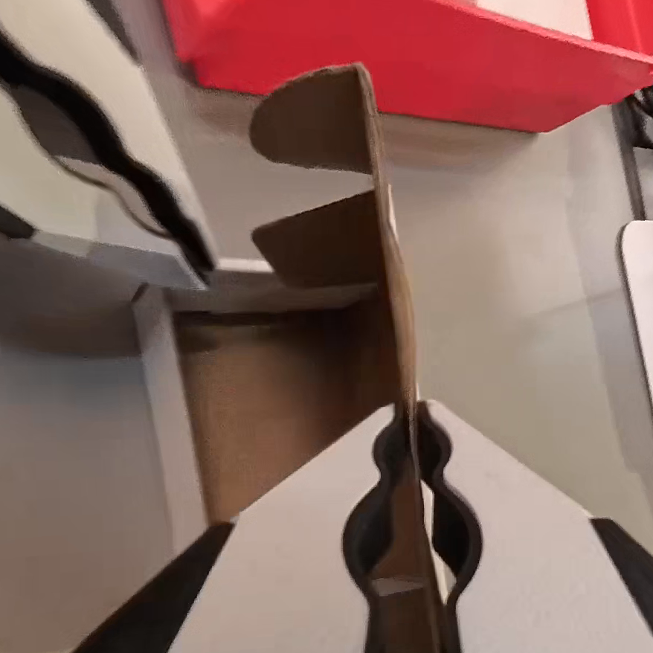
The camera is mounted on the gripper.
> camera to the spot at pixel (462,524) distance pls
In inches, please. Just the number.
3.6
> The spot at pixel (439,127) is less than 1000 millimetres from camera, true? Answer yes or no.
Yes.
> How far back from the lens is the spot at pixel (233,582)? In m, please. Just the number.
0.081
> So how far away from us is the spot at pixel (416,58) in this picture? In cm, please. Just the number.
32.7
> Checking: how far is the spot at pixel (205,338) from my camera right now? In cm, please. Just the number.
28.8
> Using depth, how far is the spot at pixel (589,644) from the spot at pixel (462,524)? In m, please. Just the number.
0.030
